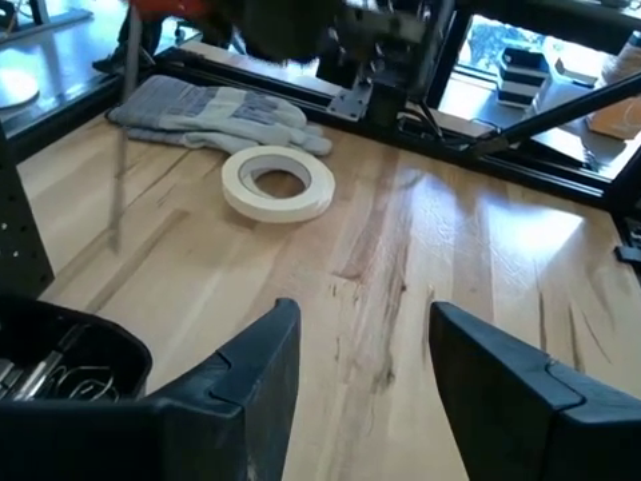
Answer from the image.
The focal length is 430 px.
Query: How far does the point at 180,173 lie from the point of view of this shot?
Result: 52.3 cm.
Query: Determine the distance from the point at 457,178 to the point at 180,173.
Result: 38.4 cm.
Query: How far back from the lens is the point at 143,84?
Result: 63.3 cm.
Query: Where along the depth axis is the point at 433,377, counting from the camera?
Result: 37.3 cm.
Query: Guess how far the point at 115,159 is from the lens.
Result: 52.0 cm.
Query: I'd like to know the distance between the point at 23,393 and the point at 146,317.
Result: 11.6 cm.
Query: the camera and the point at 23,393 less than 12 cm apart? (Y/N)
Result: N.
